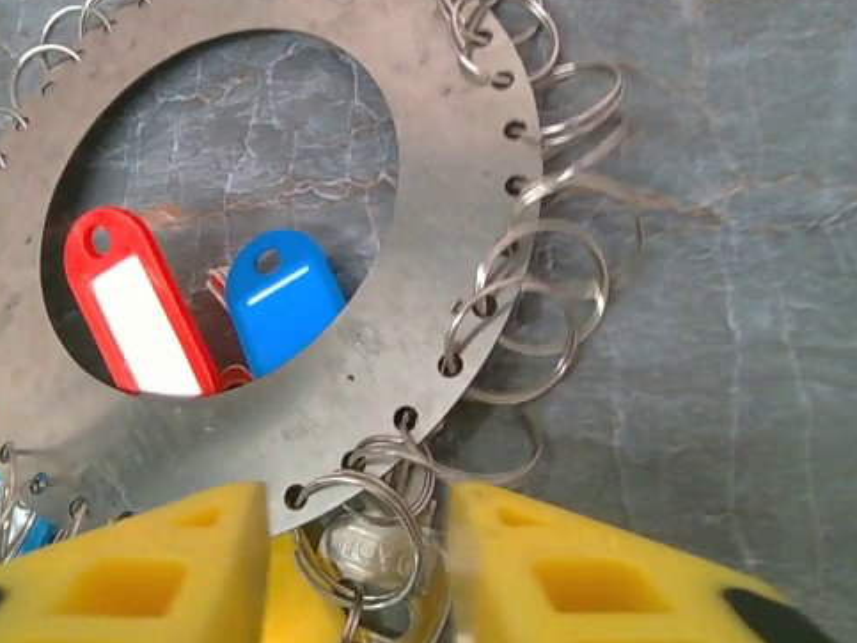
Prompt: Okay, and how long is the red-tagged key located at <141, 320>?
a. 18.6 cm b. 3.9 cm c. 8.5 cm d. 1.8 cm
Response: b

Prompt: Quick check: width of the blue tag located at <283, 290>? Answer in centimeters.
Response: 2.1 cm.

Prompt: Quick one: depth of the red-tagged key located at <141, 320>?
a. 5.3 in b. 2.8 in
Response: a

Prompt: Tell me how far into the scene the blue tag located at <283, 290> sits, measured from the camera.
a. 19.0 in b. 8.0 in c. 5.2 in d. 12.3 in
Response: c

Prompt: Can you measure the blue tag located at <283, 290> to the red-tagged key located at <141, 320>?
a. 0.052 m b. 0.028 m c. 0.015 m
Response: b

